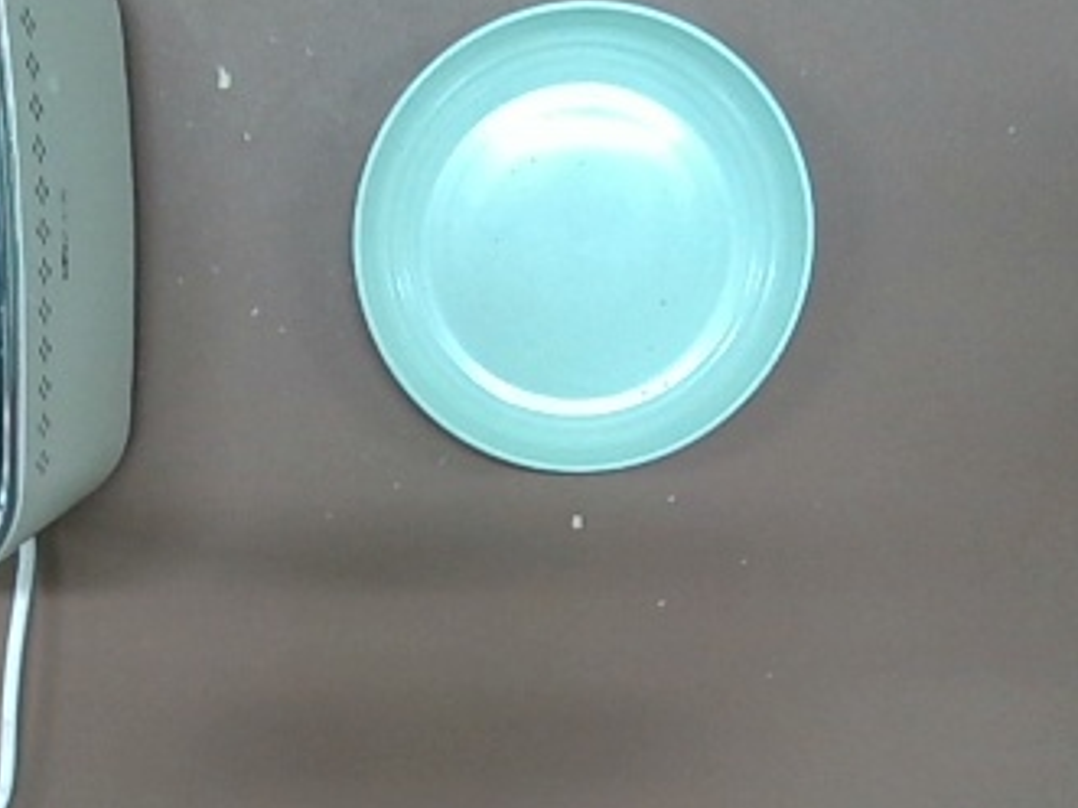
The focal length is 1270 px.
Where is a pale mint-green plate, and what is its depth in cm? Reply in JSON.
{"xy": [581, 219], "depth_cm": 56.0}
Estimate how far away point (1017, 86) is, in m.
0.554
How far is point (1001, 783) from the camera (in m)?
0.640
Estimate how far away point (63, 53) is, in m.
0.444
